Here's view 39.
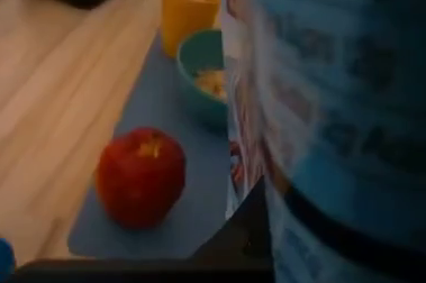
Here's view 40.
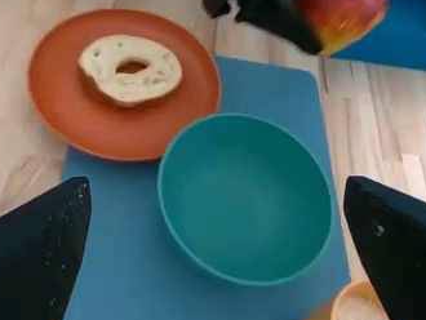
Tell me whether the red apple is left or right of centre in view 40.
right

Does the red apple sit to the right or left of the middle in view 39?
left

